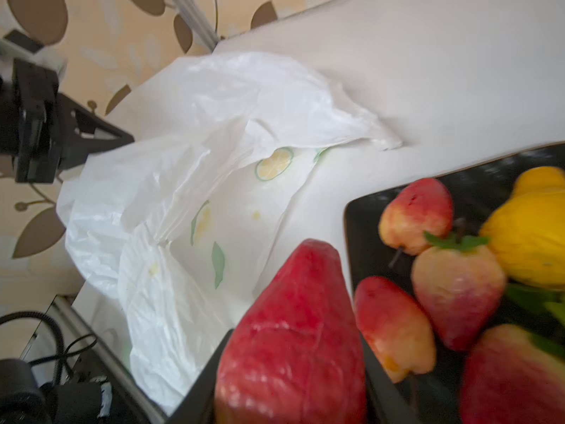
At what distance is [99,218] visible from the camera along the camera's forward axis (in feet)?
0.75

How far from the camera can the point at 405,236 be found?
19.4cm

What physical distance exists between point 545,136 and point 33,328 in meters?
0.88

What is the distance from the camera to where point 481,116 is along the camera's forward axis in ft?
0.82

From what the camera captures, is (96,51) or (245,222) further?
(96,51)

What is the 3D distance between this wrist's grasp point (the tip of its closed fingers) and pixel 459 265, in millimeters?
131

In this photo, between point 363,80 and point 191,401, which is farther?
point 363,80

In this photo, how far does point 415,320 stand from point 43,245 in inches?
26.85

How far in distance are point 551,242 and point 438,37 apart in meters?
0.31

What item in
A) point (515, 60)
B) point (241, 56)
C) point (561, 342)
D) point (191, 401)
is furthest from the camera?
point (241, 56)

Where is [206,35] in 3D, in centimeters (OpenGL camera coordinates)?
(-21.0, 45.4, -65.4)

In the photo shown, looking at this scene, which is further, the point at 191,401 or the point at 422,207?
the point at 422,207

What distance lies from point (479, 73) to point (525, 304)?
0.25 meters

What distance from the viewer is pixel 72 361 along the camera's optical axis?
1.339 ft

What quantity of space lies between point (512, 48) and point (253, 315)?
39.1 cm

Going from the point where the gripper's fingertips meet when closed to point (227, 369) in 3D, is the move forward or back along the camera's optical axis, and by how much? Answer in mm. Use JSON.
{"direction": "back", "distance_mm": 32}

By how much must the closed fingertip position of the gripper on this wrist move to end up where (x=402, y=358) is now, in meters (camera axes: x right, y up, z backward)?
(0.078, -0.041, -0.063)

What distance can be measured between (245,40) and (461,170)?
0.60m

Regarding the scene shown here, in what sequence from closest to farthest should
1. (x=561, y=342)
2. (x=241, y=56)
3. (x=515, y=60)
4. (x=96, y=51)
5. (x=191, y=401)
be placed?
(x=191, y=401), (x=561, y=342), (x=515, y=60), (x=241, y=56), (x=96, y=51)

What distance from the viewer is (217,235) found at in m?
0.37

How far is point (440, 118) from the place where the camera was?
271 mm

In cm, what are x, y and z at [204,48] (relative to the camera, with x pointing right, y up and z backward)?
(-22.7, 44.8, -69.6)

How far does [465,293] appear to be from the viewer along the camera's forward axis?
0.15 m

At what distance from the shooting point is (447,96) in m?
0.28

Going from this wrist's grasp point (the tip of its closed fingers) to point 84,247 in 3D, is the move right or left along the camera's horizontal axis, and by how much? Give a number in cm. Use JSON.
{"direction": "left", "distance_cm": 19.0}

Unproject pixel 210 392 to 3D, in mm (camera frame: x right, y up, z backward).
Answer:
(-20, -47, -67)

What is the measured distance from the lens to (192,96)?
371mm
